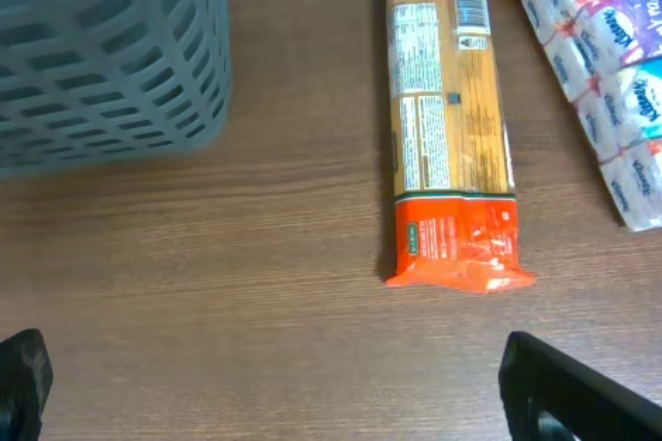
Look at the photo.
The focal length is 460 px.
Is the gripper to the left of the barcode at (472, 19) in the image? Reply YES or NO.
YES
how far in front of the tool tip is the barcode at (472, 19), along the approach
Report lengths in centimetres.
32.1cm
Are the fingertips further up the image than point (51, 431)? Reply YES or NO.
YES
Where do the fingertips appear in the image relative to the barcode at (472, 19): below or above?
below
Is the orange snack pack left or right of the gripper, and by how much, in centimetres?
12.6cm to the right
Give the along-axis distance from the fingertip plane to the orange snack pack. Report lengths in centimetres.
21.4cm
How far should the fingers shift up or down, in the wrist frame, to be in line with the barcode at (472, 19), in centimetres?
4.2cm up
